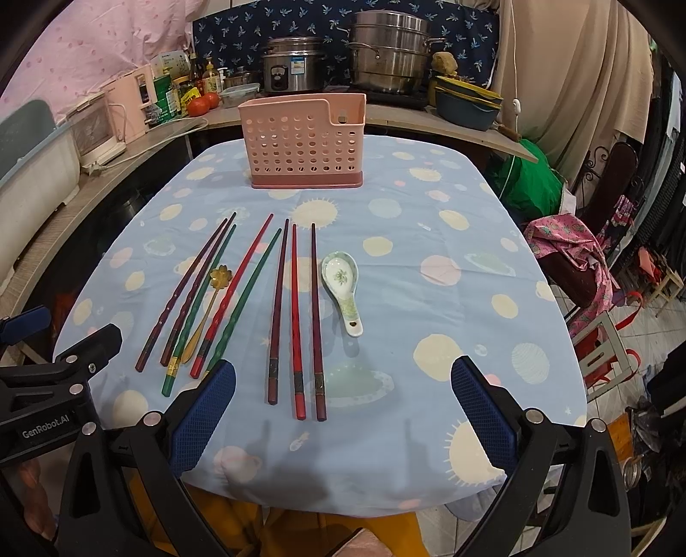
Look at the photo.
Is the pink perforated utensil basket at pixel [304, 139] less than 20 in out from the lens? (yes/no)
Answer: Yes.
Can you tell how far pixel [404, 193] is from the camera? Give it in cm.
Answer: 39.4 cm.
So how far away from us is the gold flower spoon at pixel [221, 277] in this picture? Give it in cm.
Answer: 27.3 cm.
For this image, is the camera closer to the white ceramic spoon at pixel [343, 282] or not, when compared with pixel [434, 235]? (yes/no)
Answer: Yes.
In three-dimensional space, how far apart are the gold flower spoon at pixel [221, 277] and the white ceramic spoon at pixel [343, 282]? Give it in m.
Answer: 0.136 m.
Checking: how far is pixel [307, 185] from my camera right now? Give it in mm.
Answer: 399 mm.
